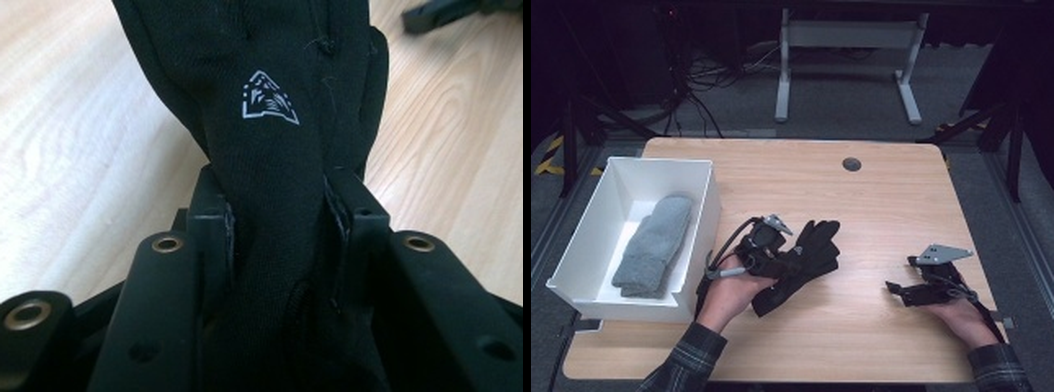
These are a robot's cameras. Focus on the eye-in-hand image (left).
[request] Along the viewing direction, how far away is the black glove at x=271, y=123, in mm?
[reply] around 92 mm
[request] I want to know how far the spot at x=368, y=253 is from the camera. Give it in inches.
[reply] around 3.4 in
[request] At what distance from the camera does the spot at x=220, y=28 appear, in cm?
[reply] around 9.6 cm
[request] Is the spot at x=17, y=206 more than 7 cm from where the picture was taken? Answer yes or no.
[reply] yes
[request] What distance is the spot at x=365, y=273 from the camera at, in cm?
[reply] around 8.7 cm
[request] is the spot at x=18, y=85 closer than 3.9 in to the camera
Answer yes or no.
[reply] no
